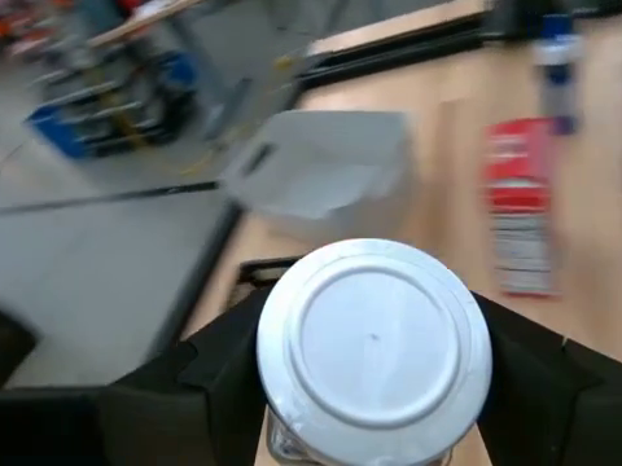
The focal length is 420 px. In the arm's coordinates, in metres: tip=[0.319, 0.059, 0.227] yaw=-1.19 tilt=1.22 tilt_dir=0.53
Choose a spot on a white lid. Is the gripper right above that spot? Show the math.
White lid: pixel (284, 350)
Spot straight below the gripper: below the picture
Error right in the picture ≈ -0.008 m
Error up in the picture ≈ -0.026 m (measured parallel to the ground, though from here the point appears above the landing spot)
Picture right, in the arm's axes = (cos(yaw), sin(yaw)) = (cos(-1.19), sin(-1.19)) = (0.372, -0.928)
Picture up, in the arm's axes = (-sin(yaw), cos(yaw)) = (0.928, 0.372)
Move = error right · picture right + error up · picture up = -0.008 · (0.372, -0.928) + (-0.026) · (0.928, 0.372) = (-0.027, -0.002) m
New position = tip + move = (0.319, 0.059) + (-0.027, -0.002) = (0.292, 0.057) m
Length of the move = √((-0.027)² + (-0.002)²) = 0.027 m
Lined up (within 0.02 m)? 0.027 ≥ 0.02, so no
